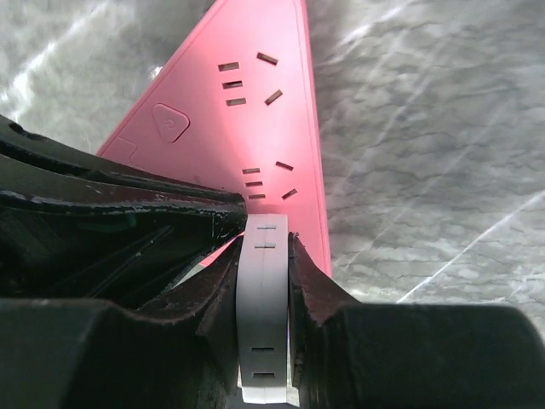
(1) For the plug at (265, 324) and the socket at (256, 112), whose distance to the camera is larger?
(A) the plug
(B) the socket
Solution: (B) the socket
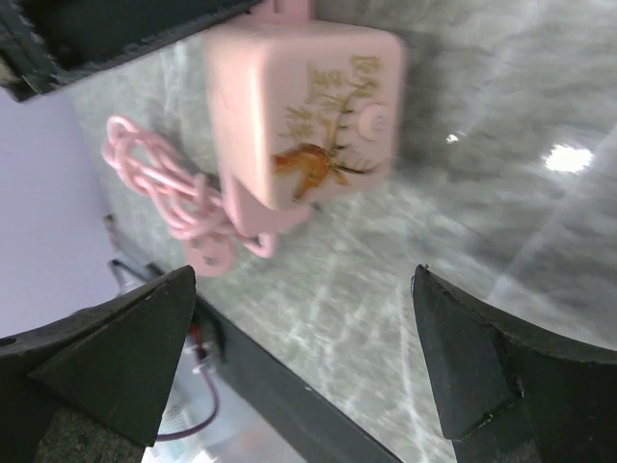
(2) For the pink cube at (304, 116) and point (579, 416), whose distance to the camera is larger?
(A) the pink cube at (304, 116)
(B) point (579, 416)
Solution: (A) the pink cube at (304, 116)
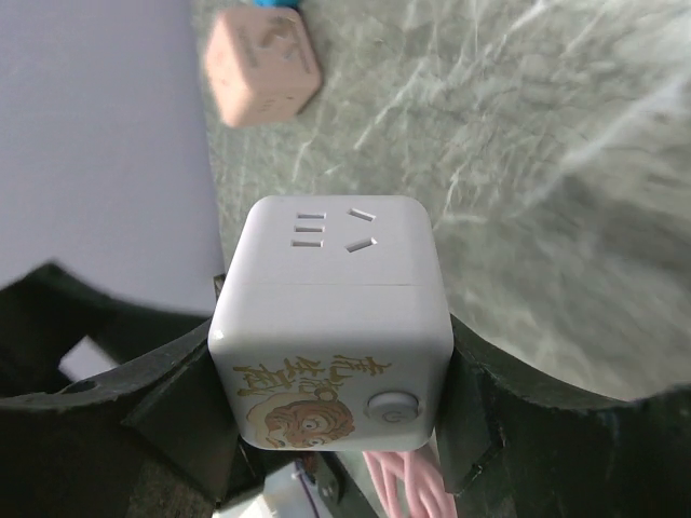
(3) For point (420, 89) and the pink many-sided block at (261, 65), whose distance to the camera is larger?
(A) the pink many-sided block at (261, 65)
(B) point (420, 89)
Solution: (A) the pink many-sided block at (261, 65)
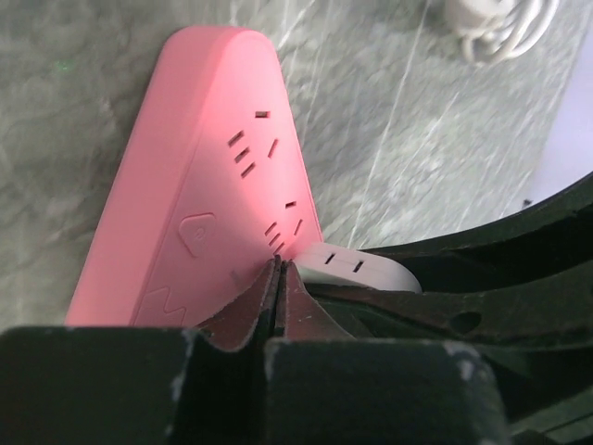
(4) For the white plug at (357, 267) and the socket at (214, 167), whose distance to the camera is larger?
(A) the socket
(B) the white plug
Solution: (B) the white plug
